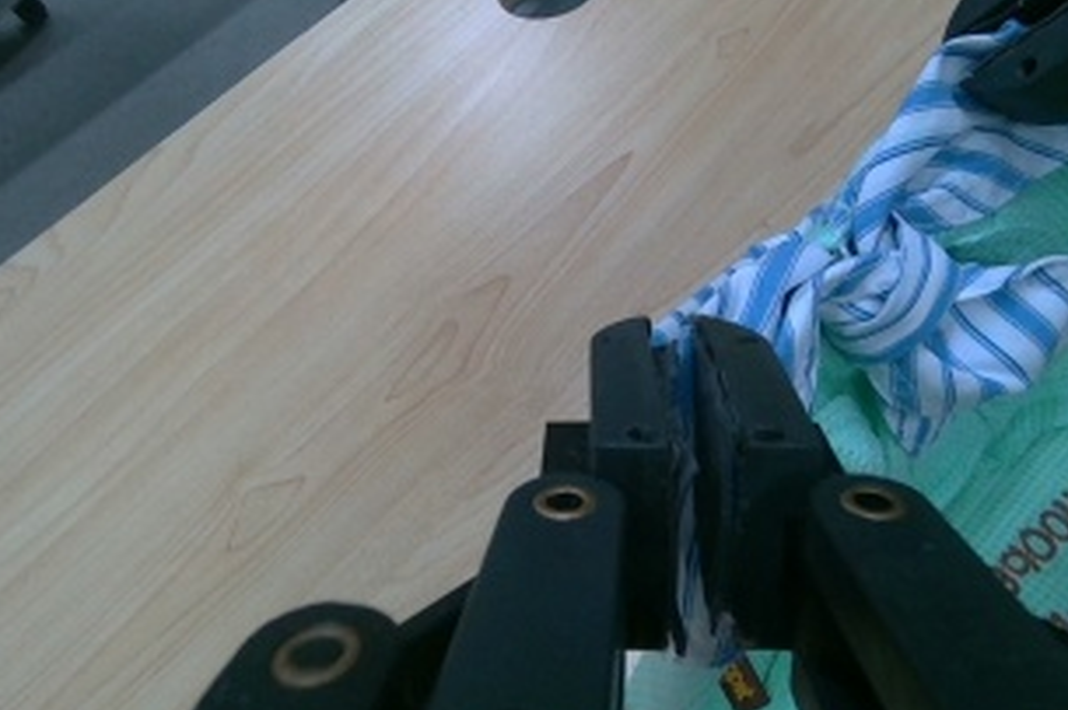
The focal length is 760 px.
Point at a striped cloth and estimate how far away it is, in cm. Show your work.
Pixel: (954, 330)
Edge pixels: (857, 169), (1046, 362)
Size in the image = sqrt((1046 - 857)^2 + (362 - 169)^2) = 270 px
True size ≈ 4.4 cm
Depth = focal length * true size / size in the image = 760 * 4.4 / 270 = 12.4 cm
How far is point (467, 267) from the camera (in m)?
0.285
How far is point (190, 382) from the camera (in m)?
0.276
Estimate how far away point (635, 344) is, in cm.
9.8
